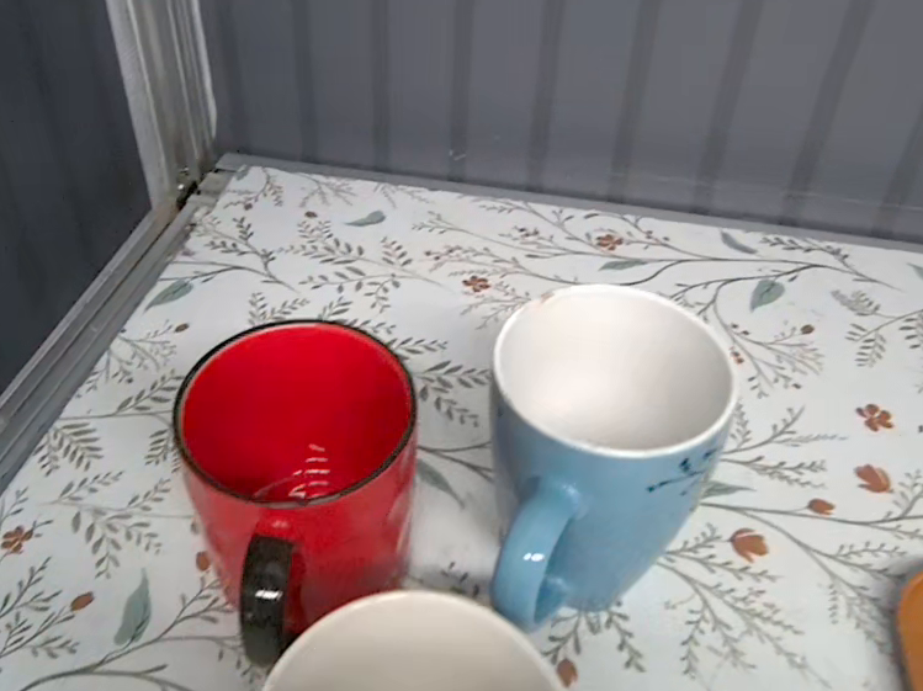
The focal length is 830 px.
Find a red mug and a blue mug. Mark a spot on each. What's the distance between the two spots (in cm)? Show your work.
Red mug: pixel (295, 403), depth ~ 34.9 cm
Blue mug: pixel (615, 372), depth ~ 32.6 cm
Gap in the image plane ~ 12.8 cm
Depth gap = 34.9 - 32.6 = 2.3 cm
Total distance = sqrt(gap in the image plane**2 + depth gap**2) = sqrt(12.8**2 + 2.3**2) = 13.0 cm
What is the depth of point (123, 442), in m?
0.406
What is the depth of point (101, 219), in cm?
57.8
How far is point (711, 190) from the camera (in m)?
0.557
